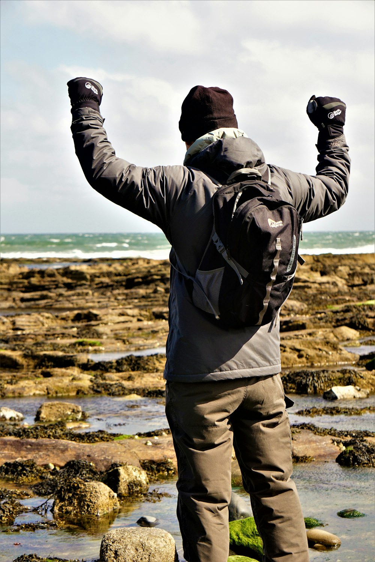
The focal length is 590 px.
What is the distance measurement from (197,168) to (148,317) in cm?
1577

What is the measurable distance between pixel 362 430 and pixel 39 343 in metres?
9.31

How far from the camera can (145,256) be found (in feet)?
210

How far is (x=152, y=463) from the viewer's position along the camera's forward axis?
561 cm

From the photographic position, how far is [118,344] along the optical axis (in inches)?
559

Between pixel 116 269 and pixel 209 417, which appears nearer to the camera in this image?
pixel 209 417

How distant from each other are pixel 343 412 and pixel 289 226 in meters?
5.59

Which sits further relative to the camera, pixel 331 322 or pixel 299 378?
pixel 331 322

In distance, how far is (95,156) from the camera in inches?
104

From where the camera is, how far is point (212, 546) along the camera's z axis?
263 centimetres

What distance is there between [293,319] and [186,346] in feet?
42.8

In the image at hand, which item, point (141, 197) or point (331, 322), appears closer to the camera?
point (141, 197)

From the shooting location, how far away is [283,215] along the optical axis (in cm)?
259

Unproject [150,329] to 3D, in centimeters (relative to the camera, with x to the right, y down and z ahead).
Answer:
(-99, 129, 1592)

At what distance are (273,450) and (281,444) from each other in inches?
2.2

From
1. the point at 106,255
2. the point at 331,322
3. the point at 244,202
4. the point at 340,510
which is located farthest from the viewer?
the point at 106,255

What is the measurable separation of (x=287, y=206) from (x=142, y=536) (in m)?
2.22

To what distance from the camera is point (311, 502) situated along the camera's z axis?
15.3 feet

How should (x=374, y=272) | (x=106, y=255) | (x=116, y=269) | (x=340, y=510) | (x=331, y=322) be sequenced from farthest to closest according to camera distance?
1. (x=106, y=255)
2. (x=116, y=269)
3. (x=374, y=272)
4. (x=331, y=322)
5. (x=340, y=510)

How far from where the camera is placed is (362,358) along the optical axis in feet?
37.3

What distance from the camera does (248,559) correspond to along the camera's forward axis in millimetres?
3568

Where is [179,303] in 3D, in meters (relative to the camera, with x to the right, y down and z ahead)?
(-0.04, 0.10, 2.74)

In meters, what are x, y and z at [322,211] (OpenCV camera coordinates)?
(0.72, -0.37, 3.16)
